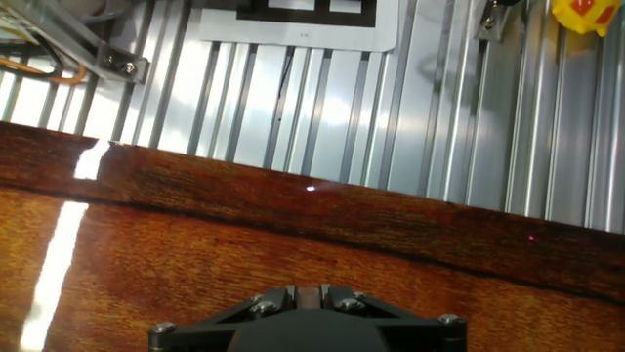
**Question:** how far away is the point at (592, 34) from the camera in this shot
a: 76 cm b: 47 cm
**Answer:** b

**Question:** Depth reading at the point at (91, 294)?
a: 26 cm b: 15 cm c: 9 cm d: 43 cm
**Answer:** d

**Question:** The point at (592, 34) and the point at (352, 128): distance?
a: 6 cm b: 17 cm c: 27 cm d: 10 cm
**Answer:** c

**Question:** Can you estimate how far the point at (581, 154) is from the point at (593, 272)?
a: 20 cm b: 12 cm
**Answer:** b

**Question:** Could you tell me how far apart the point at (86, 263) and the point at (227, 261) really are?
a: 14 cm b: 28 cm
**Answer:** a

